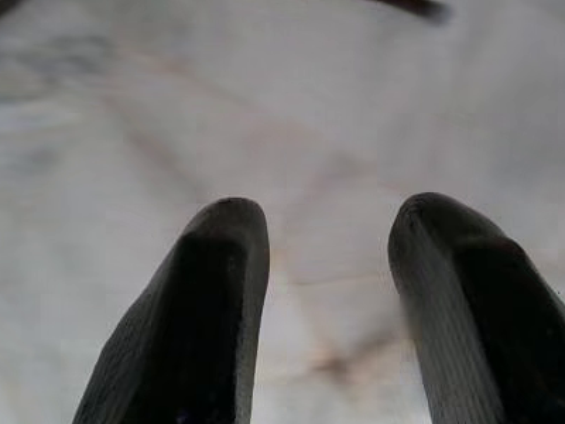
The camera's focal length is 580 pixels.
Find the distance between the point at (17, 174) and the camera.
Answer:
782 millimetres
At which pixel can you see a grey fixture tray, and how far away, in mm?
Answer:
I can't see the grey fixture tray here.
